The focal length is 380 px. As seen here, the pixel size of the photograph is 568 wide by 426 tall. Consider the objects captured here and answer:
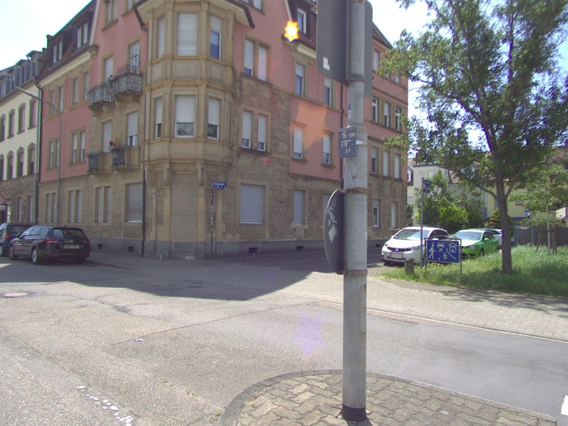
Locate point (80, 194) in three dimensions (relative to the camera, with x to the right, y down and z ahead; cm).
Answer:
(-1181, -106, 2149)

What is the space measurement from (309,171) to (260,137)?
12.2ft

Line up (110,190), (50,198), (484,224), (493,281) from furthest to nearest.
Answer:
1. (484,224)
2. (50,198)
3. (110,190)
4. (493,281)

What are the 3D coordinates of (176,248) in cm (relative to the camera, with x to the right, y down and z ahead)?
(-451, 142, 1567)

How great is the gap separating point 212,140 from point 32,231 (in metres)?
7.95

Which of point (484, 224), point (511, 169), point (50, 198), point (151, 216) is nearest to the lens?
point (511, 169)

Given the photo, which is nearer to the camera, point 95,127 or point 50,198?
point 95,127

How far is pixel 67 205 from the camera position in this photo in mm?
22098

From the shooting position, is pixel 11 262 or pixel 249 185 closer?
pixel 11 262

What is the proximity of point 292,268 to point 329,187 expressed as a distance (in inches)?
373

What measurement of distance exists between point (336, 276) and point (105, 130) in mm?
15189

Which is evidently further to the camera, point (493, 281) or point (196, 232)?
point (196, 232)

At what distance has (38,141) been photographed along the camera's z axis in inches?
989

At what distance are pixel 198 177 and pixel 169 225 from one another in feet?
7.59

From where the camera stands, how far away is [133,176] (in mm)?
17463

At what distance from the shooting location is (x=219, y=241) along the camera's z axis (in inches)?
640

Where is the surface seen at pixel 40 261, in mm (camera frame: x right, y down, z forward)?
(-8971, 1740, 13541)

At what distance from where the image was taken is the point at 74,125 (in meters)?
22.1

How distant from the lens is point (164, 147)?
15327 mm

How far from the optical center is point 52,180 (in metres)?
23.8

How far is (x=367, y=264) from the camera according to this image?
1497cm

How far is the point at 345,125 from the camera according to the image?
8.53ft

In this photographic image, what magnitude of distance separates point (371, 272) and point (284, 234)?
7.27m
